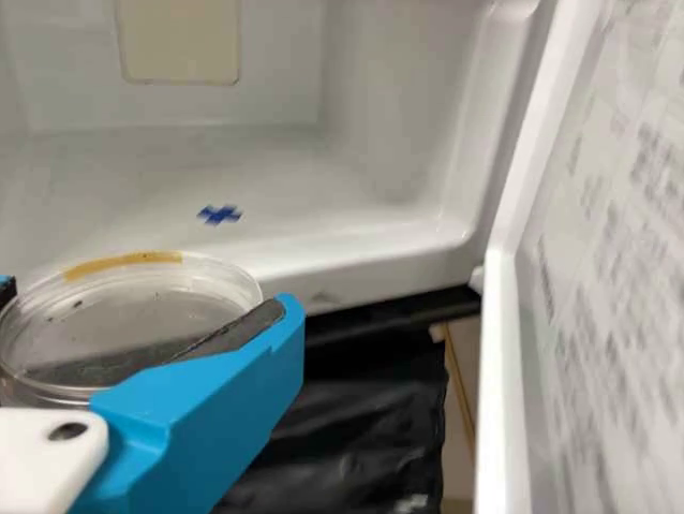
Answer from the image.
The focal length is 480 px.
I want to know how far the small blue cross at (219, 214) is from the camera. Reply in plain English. The small blue cross at (219, 214) sits 306mm from the camera.
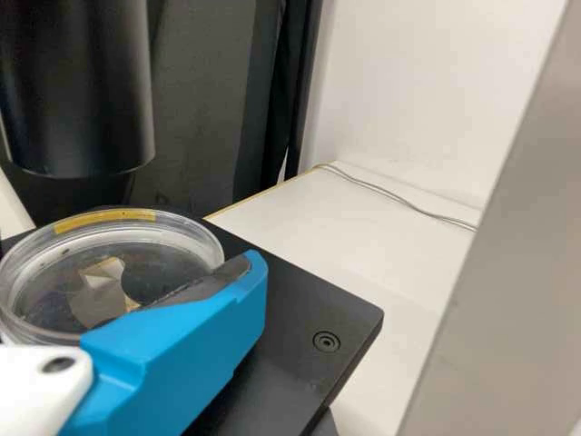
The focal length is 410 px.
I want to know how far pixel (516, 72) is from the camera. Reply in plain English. Pixel (516, 72) sits 604mm from the camera.
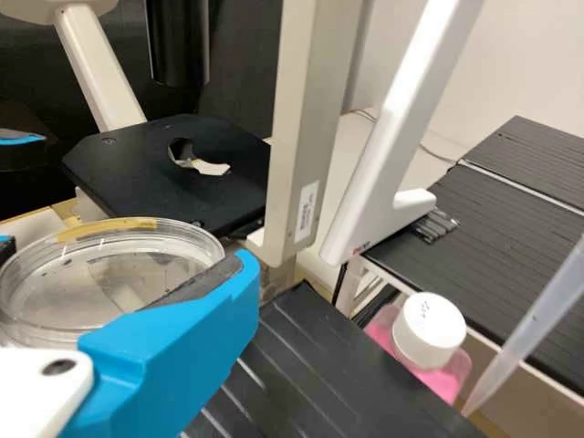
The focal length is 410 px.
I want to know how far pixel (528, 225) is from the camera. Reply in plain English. Pixel (528, 225) sits 433mm from the camera.
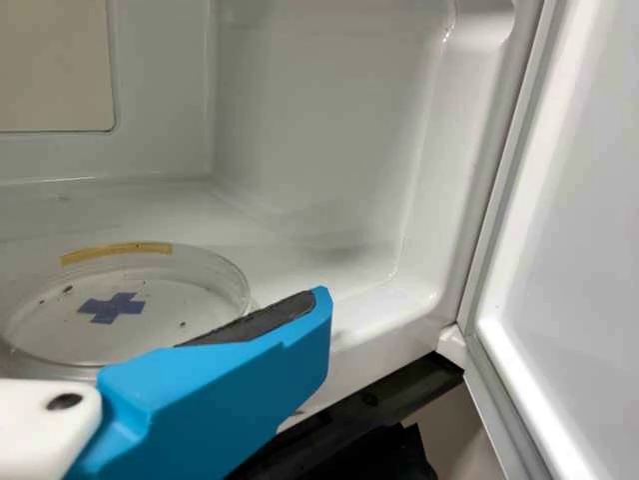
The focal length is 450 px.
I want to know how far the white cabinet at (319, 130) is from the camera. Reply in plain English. The white cabinet at (319, 130) sits 279mm from the camera.
